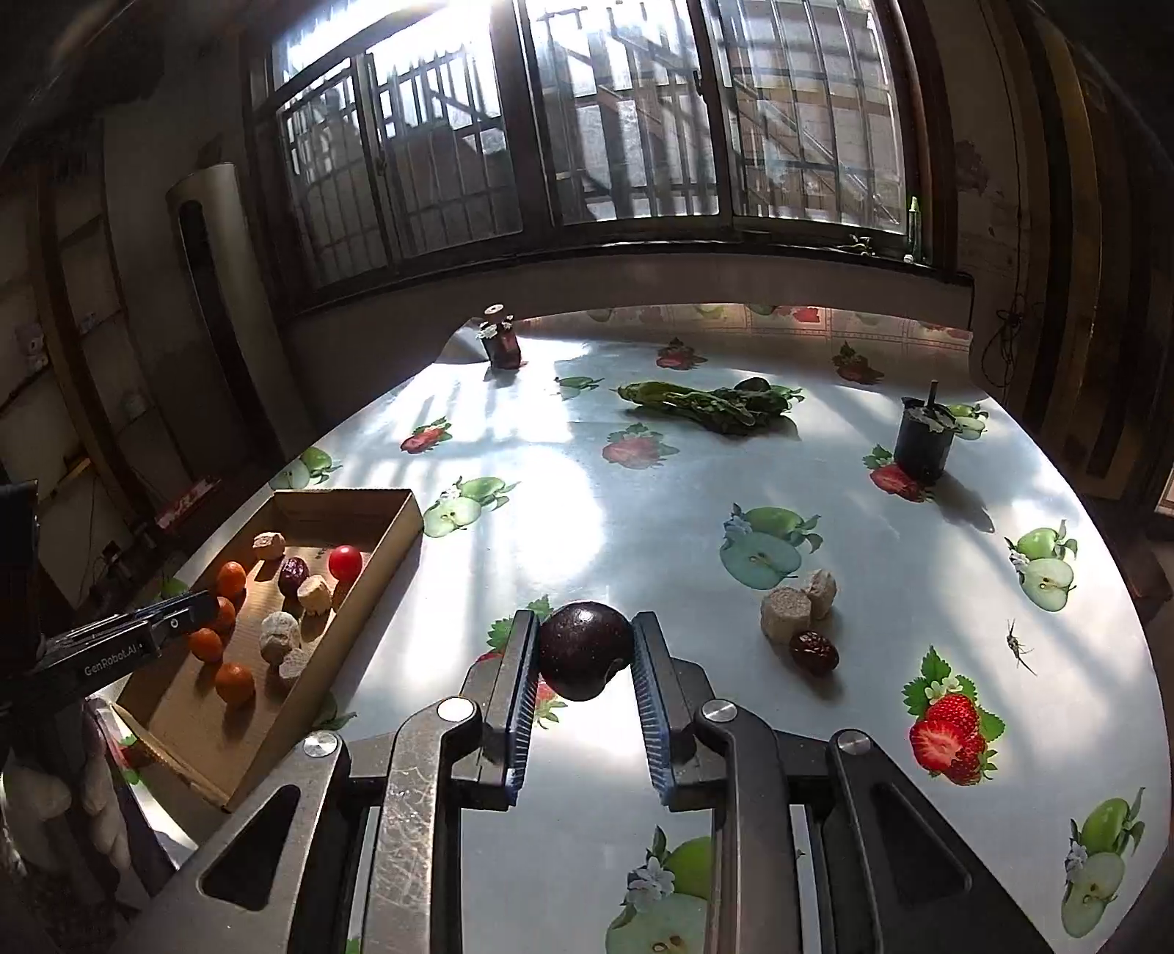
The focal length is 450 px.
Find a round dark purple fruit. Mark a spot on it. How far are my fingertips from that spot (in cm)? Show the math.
Where the fingertips would meet: at (583, 630), depth ≈ 12.9 cm
Round dark purple fruit: at (585, 643), depth ≈ 10.5 cm
Ahead = object depth − fingertip depth = 10.5 − 12.9 = -2.4 cm
Right of the fingertips ≈ 0.0 cm
Down from the fingertips ≈ -0.3 cm
Straight-line distance = √(ahead² + right² + down²) = √((-2.4)² + 0.0² + (-0.3)²) = 2.4 cm
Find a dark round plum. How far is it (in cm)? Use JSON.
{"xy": [295, 571], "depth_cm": 32.3}
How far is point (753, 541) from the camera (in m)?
0.317
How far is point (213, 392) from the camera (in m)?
1.458
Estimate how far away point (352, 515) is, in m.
0.399
